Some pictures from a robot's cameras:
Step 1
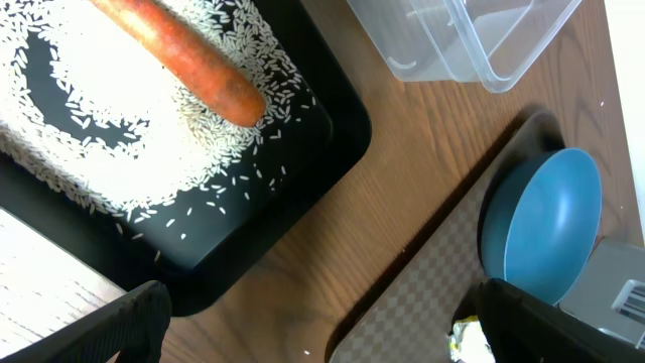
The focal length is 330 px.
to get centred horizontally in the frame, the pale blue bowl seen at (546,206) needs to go left.
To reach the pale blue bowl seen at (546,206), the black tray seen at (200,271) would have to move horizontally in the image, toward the right.
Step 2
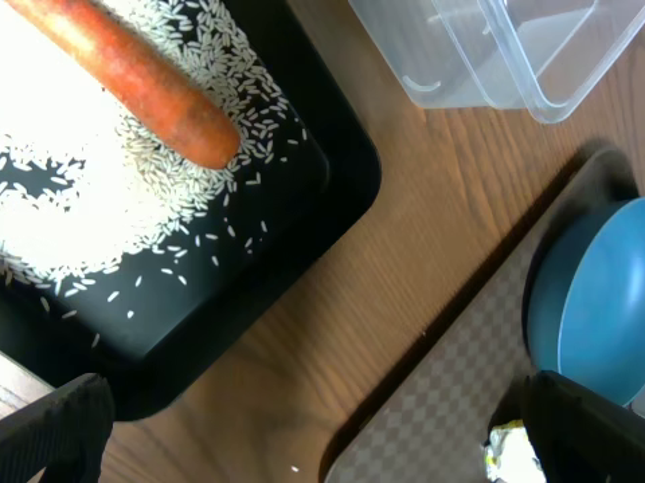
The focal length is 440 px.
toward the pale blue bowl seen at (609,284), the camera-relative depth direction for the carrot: farther
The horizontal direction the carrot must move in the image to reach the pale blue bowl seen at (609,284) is right.
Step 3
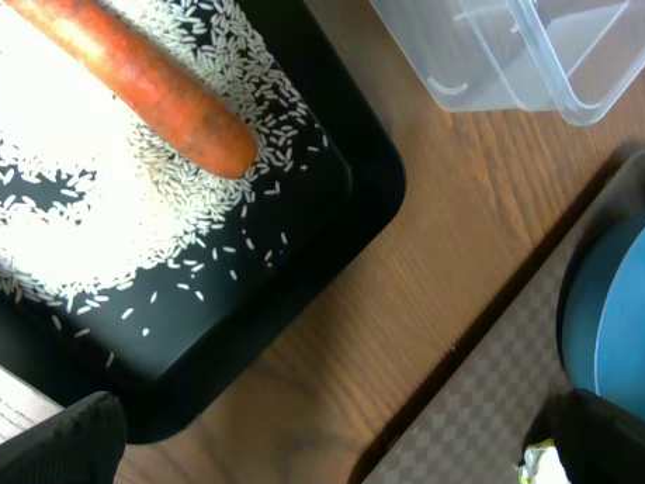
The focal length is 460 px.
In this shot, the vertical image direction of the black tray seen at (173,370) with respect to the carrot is down.
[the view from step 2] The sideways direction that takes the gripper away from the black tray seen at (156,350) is right.
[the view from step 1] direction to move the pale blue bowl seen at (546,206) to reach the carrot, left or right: left
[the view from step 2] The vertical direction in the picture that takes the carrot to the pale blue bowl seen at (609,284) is down.
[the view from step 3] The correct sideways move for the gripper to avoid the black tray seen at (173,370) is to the right.
